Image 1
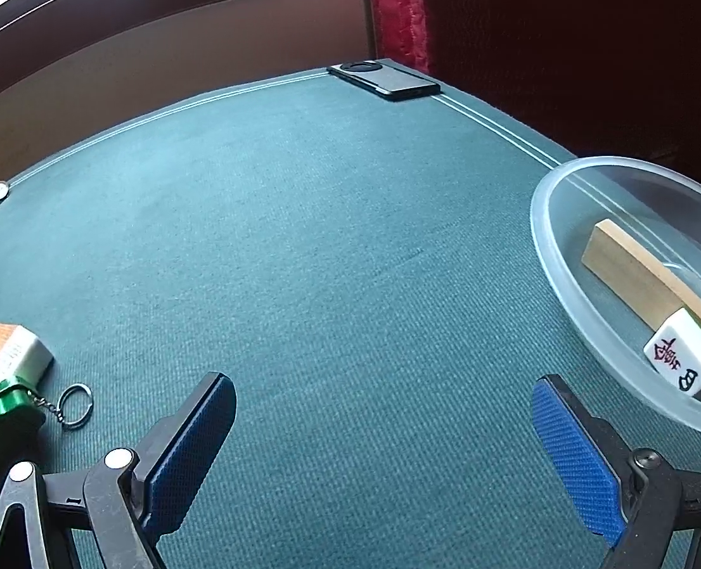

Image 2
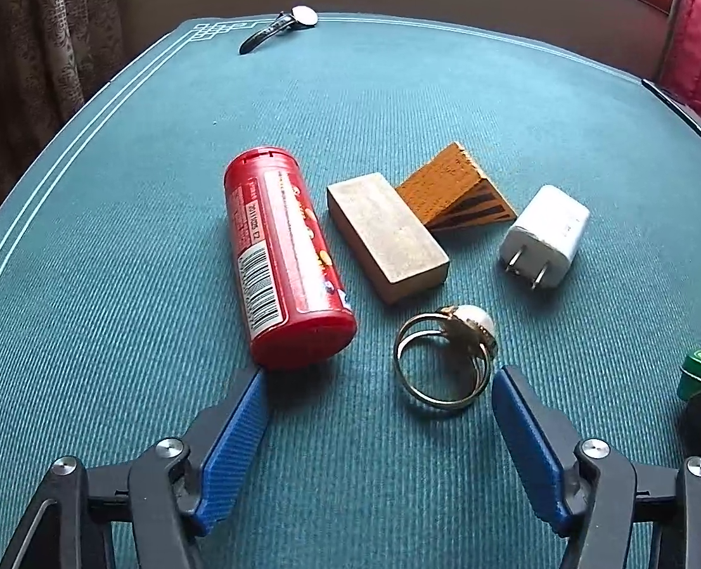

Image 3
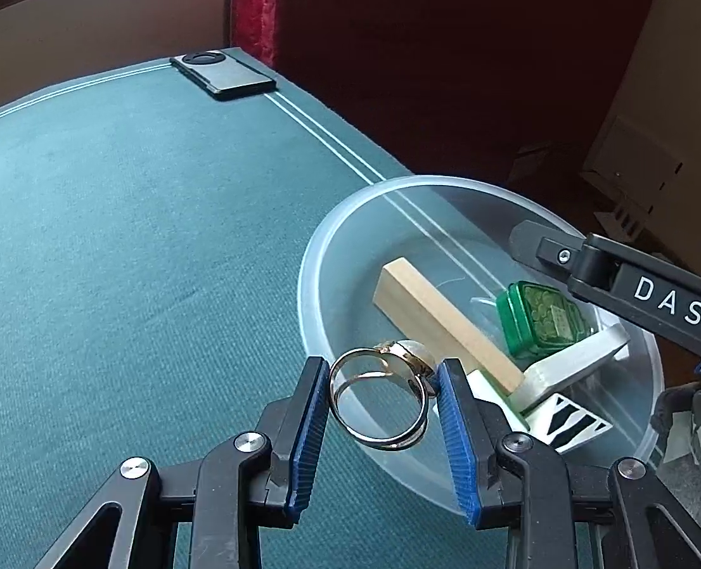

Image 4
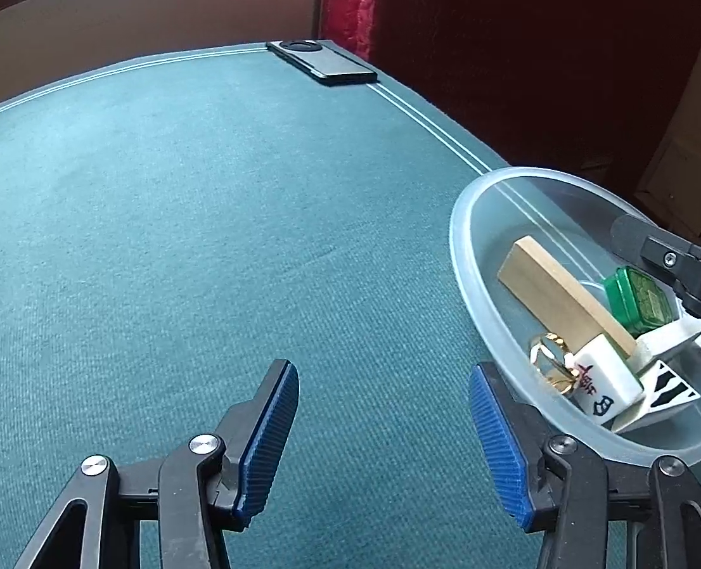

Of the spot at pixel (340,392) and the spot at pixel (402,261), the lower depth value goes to the spot at pixel (340,392).
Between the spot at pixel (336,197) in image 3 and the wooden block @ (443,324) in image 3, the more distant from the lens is the spot at pixel (336,197) in image 3.
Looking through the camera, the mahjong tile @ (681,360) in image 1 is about 13 centimetres away.
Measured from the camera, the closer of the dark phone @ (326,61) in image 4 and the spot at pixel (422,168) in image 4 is the spot at pixel (422,168) in image 4.
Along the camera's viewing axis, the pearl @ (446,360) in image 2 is 13 centimetres out.
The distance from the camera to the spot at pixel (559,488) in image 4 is 6 centimetres.
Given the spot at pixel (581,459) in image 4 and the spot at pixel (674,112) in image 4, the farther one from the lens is the spot at pixel (674,112) in image 4.
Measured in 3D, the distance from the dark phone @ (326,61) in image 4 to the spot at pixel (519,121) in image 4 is 47 centimetres.
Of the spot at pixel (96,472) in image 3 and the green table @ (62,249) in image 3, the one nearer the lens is the spot at pixel (96,472) in image 3.
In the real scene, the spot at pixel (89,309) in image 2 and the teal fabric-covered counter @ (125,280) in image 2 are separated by 2 centimetres, point to point.
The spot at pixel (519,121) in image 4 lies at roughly 68 centimetres from the camera.
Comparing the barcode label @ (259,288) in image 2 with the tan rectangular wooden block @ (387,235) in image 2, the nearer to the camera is the barcode label.
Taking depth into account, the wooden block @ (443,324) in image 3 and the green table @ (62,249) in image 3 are 23 centimetres apart.
